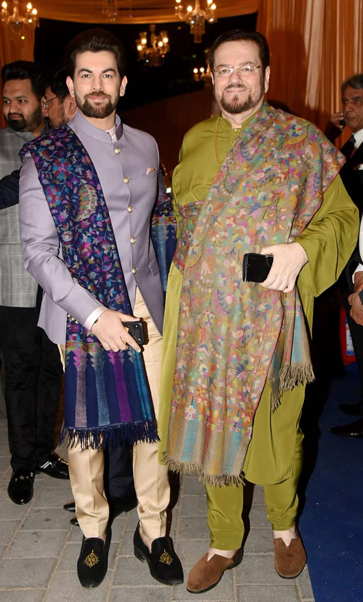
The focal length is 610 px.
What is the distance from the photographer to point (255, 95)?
6.18ft

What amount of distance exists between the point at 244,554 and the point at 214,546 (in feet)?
0.63

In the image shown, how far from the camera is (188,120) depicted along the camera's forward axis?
1372cm

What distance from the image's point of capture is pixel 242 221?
1.85 metres

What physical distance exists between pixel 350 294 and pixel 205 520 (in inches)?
45.0

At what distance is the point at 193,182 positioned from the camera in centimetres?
198

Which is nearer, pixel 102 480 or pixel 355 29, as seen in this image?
pixel 102 480

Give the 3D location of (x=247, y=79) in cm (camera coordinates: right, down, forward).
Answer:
(20, -68, 187)

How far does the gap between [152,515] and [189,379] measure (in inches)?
20.9

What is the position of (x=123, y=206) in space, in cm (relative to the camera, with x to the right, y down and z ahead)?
(-19, -30, 196)

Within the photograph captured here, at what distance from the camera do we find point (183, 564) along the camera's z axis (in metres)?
2.20

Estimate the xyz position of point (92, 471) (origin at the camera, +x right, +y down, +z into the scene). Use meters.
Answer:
(-0.30, 0.58, 2.06)

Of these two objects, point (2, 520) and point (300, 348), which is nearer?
point (300, 348)

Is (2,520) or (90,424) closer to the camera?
(90,424)

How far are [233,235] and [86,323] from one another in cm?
52

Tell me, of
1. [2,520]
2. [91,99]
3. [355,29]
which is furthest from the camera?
[355,29]

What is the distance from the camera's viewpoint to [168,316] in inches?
81.4

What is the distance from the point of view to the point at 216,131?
1.99 metres

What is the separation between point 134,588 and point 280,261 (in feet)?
3.97

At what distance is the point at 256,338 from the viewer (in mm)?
1897

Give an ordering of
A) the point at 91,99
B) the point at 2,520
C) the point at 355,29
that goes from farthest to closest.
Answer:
the point at 355,29 > the point at 2,520 > the point at 91,99

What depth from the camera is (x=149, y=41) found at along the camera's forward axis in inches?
359

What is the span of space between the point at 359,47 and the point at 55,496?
344 cm
